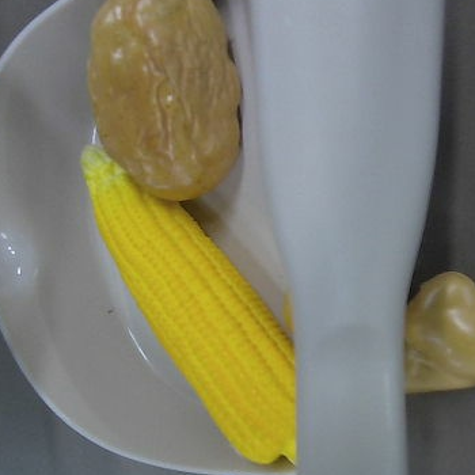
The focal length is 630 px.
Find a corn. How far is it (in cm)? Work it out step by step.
Position in the image: (208, 318)
Edges: (153, 329), (237, 272)
Size in the image = √((237 - 153)² + (329 - 272)²) = 102 px
Physical size ≈ 4.7 cm
Distance = focal length × physical size / size in the image = 630 × 4.7 / 102 = 29.0 cm
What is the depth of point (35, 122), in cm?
31.8
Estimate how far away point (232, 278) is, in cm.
28.6
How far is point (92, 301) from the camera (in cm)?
35.0
